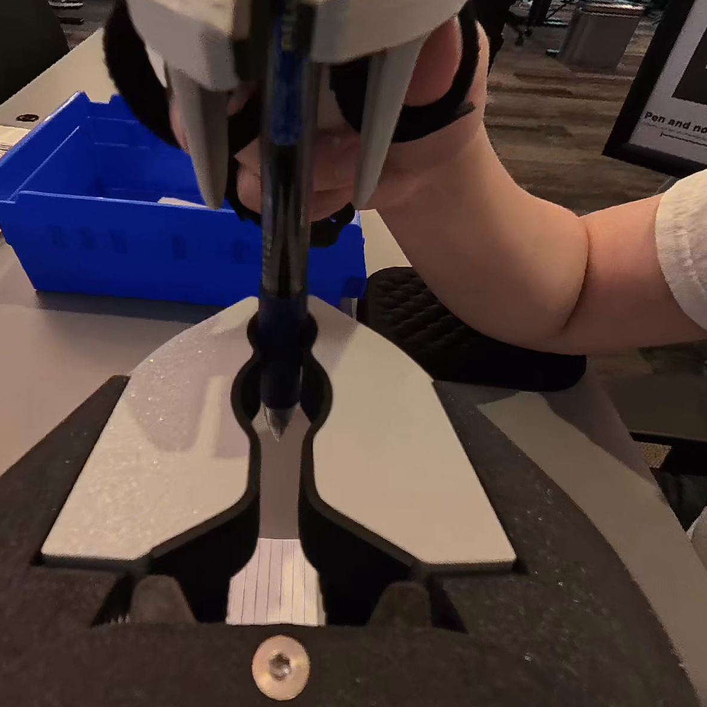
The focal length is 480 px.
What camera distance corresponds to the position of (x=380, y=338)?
110 mm

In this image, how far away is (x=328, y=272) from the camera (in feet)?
1.215

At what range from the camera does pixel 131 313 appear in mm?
378

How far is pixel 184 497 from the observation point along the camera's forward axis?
6.9 centimetres

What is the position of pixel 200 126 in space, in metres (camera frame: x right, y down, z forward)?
(-0.029, -0.043, 0.085)

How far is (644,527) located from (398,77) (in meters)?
0.335

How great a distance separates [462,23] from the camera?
0.099 m

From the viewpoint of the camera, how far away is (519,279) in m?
0.317

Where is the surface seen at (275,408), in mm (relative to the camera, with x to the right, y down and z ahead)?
(-22, 14, 128)

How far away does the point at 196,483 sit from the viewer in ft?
0.235

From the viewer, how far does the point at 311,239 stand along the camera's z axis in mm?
178

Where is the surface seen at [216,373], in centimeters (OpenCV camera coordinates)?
(-2.8, 0.4, 9.3)

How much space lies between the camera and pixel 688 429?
54.8 cm
